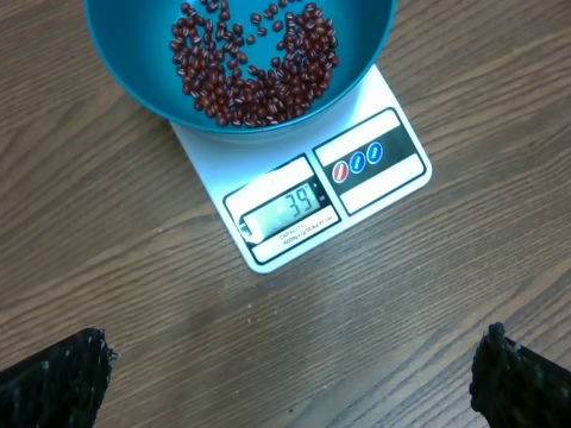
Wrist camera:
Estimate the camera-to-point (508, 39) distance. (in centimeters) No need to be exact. 31 cm
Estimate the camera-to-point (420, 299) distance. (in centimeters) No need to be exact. 28 cm
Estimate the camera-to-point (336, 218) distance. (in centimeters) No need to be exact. 28 cm
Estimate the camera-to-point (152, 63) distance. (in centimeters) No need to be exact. 25 cm
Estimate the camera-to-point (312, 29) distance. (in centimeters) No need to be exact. 27 cm
